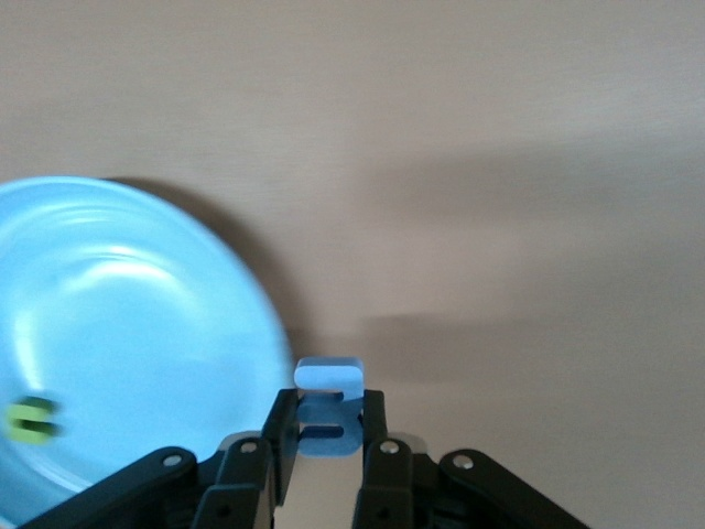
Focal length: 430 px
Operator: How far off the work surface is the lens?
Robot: It's 205 mm up.
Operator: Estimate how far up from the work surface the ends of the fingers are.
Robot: I'd estimate 57 mm.
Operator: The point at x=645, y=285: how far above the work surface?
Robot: Its height is 0 mm.
